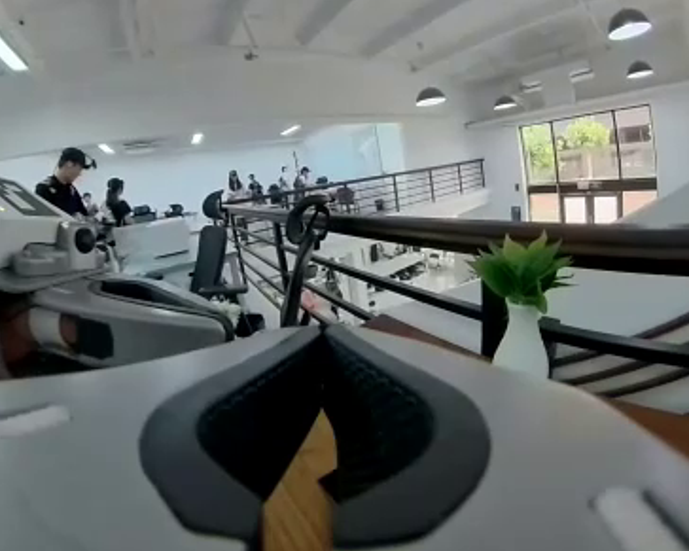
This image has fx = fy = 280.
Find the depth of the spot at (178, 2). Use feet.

Around 7.0 ft.

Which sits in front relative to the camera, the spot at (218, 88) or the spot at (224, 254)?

The spot at (224, 254).

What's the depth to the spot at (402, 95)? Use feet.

Around 16.6 ft.

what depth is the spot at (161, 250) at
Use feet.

Around 6.8 ft.

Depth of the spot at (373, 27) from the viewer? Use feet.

Around 12.2 ft.

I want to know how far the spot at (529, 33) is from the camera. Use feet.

Around 11.8 ft.

